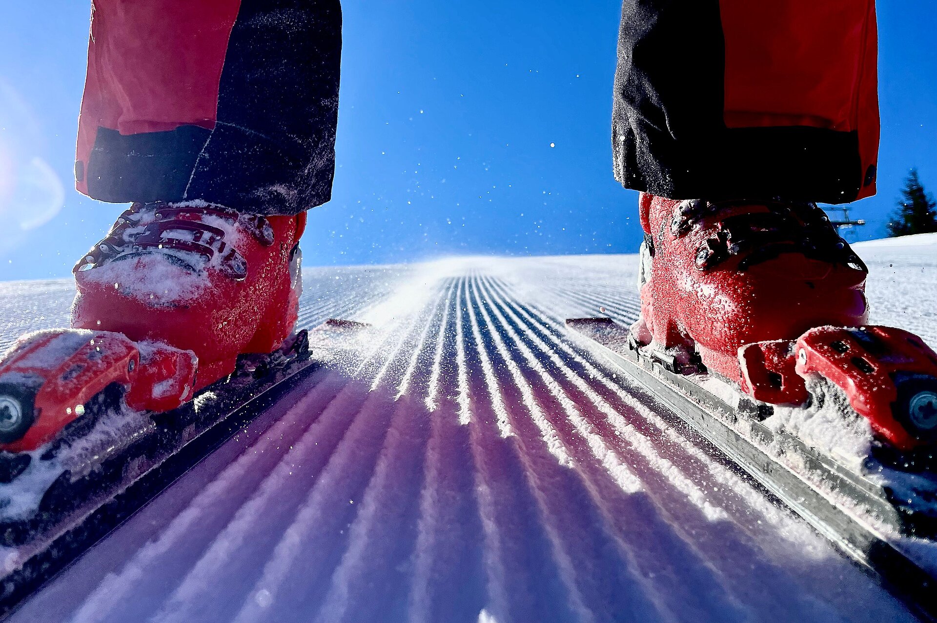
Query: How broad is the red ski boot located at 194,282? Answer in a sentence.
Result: The width of the red ski boot located at 194,282 is 12.4 cm.
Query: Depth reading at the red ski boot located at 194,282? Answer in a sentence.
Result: Relative to the camera, the red ski boot located at 194,282 sits at a depth of 31.6 cm.
